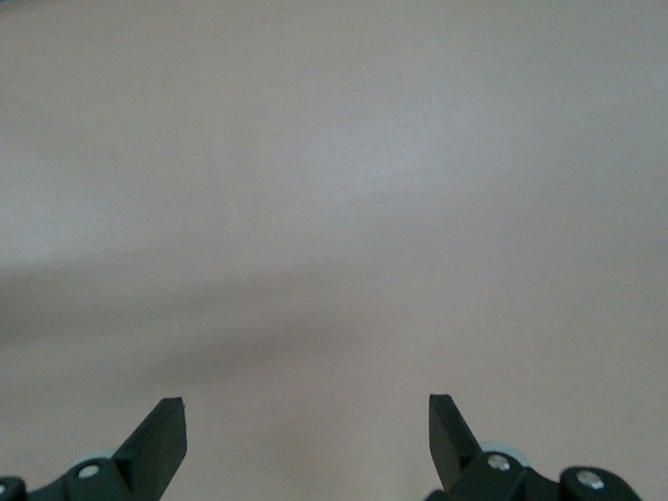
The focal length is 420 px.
Let me know the depth of the point at (207, 112).
Looks like 60.0 centimeters.
Quick one: depth of the point at (46, 224)?
I'd say 62.1 centimeters.
Let me know the depth of the point at (260, 140).
The depth is 60.8 centimeters.
distance from camera to the point at (109, 445)?
The depth is 65.8 centimeters.
what depth is the point at (244, 154) at
About 61.0 centimeters.
Distance from camera to the point at (360, 214): does it exceed 94 centimeters? Answer yes or no.
no
Please tell me the depth of the point at (321, 245) as seen from the camera.
62.3 centimeters, roughly.
